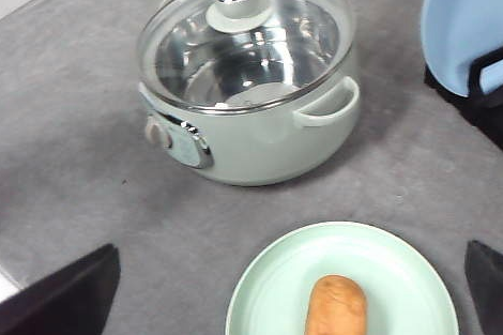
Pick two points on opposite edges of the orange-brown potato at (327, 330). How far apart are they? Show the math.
Physical size ≈ 4.9 cm
Opposite edges: (305, 329), (365, 333)
Size in pixels = √((365 - 305)² + (333 - 329)²) = 60 px
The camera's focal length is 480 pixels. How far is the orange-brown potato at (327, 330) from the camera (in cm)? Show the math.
Distance from the camera = focal length × physical size / size in pixels = 480 × 4.9 / 60 = 39.2 cm
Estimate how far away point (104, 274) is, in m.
0.109
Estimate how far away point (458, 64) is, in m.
0.578
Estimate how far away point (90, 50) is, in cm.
77.1
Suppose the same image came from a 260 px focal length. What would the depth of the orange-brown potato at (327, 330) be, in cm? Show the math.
Distance from the camera = focal length × physical size / size in pixels = 260 × 4.9 / 60 = 21.2 cm
